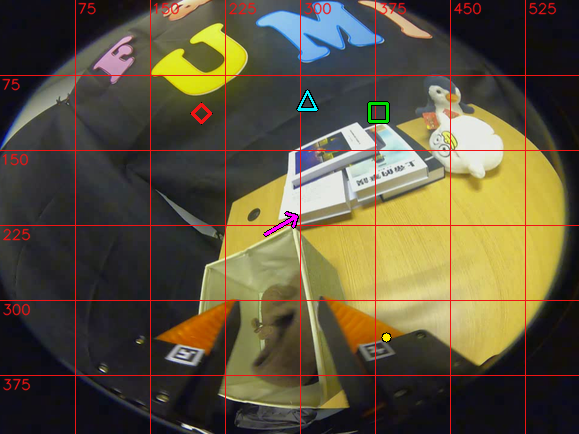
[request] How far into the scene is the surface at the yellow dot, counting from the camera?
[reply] 7.6 cm.
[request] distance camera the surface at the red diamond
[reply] 57.5 cm.
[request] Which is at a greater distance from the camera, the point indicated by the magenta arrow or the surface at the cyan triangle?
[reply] The surface at the cyan triangle.
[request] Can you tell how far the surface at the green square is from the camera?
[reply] 56.9 cm.
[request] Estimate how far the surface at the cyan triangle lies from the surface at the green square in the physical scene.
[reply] 26.0 cm.
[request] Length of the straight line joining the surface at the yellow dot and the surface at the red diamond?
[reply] 80.3 cm.
